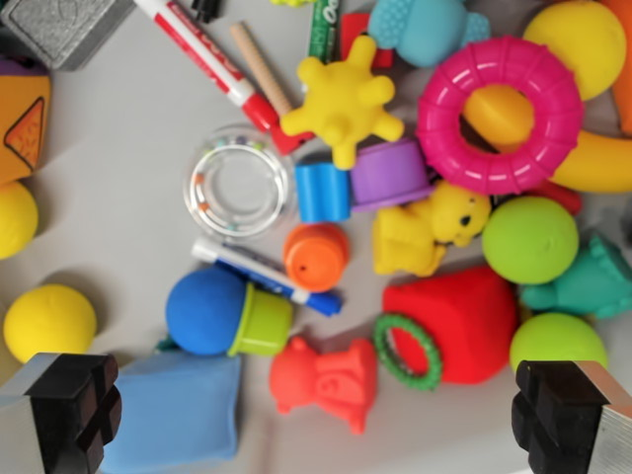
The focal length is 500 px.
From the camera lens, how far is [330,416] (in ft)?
1.343

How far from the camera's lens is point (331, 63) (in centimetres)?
30.8

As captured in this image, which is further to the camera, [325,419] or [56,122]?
[325,419]

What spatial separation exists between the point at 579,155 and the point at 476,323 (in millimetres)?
130

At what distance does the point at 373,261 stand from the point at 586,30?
0.199 m

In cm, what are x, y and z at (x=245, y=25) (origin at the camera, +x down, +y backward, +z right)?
(-14.4, -34.0, -5.3)

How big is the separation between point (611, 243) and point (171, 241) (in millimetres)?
328

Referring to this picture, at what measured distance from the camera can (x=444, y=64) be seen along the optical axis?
0.304 metres

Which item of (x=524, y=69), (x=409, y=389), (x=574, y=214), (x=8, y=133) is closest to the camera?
(x=524, y=69)

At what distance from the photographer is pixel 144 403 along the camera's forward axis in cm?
35.7

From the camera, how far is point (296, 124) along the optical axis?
0.315 meters

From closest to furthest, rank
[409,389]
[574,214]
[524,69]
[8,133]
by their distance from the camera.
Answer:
[524,69] → [8,133] → [574,214] → [409,389]

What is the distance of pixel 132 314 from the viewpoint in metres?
0.407

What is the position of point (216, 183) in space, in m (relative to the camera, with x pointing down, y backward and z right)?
(-0.041, -0.371, -0.079)

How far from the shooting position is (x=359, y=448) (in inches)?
15.37

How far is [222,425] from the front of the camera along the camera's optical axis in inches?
15.21

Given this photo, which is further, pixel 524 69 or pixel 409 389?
pixel 409 389

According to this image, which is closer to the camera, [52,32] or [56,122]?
[52,32]

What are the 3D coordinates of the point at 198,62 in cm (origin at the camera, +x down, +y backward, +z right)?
(-11.7, -33.5, -8.3)

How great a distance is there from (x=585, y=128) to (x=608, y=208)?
0.206 feet

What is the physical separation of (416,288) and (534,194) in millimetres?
107

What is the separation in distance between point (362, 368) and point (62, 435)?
0.293 m

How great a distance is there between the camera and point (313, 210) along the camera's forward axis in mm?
345
